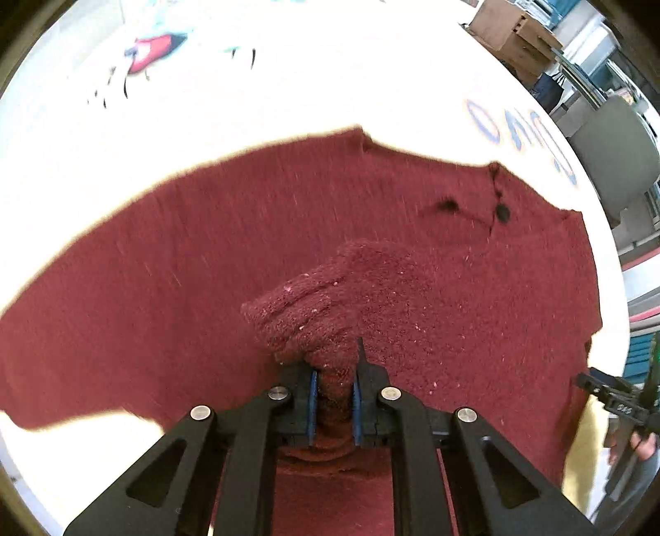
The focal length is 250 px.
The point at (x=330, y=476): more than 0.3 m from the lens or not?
No.
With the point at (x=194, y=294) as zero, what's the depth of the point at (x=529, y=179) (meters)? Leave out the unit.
0.093
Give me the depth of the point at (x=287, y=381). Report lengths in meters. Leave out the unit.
0.087
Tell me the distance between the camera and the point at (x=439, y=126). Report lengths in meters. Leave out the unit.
0.206
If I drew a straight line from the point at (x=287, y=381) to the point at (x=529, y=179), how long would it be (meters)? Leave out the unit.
0.329
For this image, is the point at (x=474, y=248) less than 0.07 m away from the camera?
No.
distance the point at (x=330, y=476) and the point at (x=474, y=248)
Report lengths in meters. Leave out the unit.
0.178
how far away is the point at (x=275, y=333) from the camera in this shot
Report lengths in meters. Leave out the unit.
0.110
